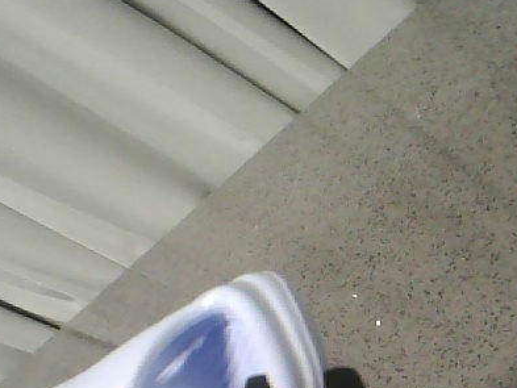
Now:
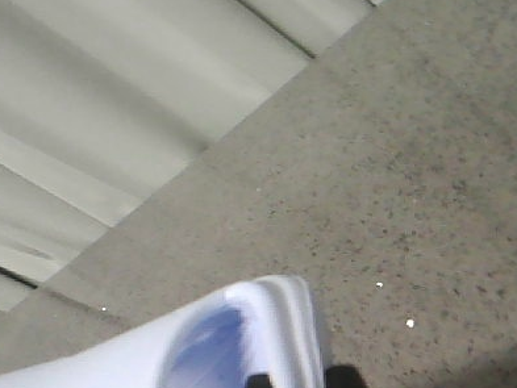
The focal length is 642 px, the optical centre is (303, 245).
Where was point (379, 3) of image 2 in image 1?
[350, 67]
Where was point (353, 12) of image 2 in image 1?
[328, 75]
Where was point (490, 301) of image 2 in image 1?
[436, 302]
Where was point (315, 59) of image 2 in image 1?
[299, 114]
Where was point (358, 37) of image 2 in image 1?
[333, 96]
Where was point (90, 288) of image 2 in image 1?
[111, 323]
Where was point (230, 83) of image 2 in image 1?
[228, 137]
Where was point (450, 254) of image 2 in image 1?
[408, 269]
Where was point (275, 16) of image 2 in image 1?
[263, 81]
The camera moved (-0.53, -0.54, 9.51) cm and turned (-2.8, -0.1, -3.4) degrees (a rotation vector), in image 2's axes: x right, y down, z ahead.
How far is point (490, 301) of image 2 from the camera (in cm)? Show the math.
Same point in image 1: (436, 302)
Lens distortion: small
Corrected for the turn = (436, 302) rotated by (2.8, 0.1, 3.4) degrees = (434, 278)
Shift in x = 434 − 490 = -56 px
Pixels from centre = 434 − 303 = 131 px
Depth = (focal length × move right − pixels from centre × move ahead) / shift = (642 × (-0.53) − 131 × 9.51) / (-56) = (-340.26 − 1245.81) / (-56) = -1586.07 / (-56) = 28.3 cm
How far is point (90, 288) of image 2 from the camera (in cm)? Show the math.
Same point in image 1: (111, 323)
Lens distortion: small
Corrected for the turn = (111, 323) rotated by (2.8, 0.1, 3.4) degrees = (110, 280)
Shift in x = 110 − 90 = 20 px
Pixels from centre = 110 − 303 = -193 px
Depth = (focal length × move right − pixels from centre × move ahead) / shift = (642 × (-0.53) − (-193) × 9.51) / 20 = (-340.26 − (-1835.43)) / 20 = 1495.17 / 20 = 74.8 cm
